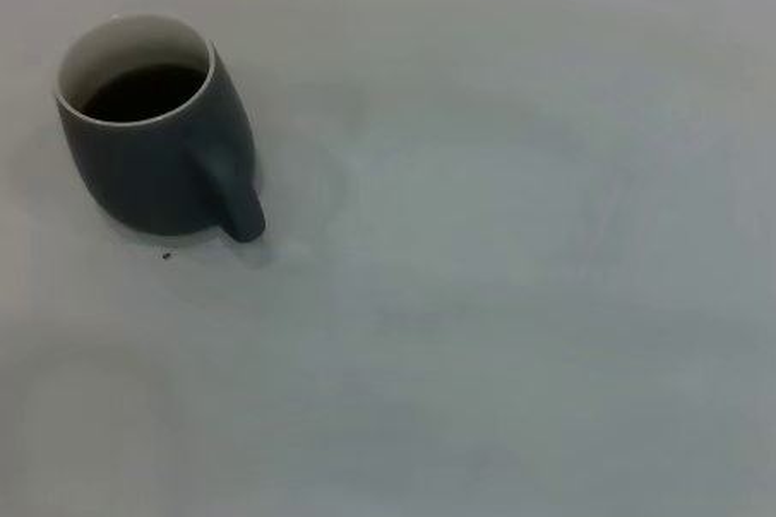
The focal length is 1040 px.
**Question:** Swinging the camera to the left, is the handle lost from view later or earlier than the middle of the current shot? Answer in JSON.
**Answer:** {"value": "later"}

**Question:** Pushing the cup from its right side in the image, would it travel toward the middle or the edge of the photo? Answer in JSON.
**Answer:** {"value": "the edge"}

